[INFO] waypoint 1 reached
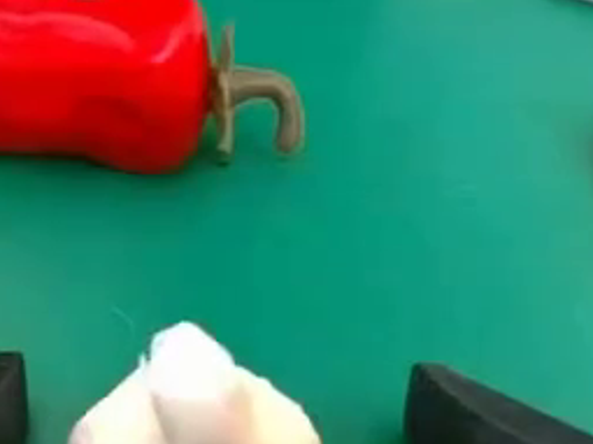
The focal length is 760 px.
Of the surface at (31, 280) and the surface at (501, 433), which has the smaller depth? the surface at (501, 433)
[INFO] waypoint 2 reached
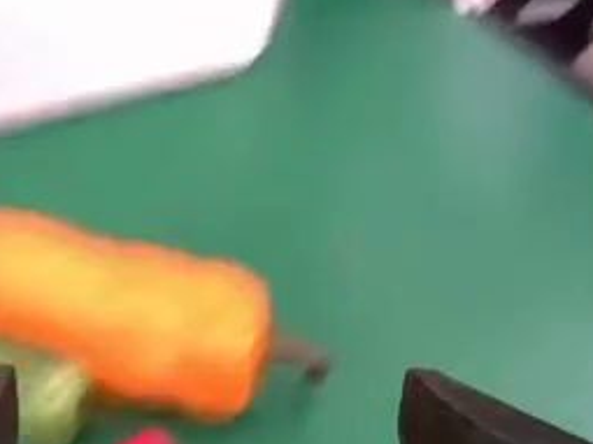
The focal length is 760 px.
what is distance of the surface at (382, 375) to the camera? roughly 8.7 in
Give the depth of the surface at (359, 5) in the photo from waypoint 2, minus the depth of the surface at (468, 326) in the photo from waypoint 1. 10.4 in
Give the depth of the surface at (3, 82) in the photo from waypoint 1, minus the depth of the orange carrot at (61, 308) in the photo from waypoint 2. -2.0 in
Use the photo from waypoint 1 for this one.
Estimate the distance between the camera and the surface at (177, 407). roughly 2.9 in
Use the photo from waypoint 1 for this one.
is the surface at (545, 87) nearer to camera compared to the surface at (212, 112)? no
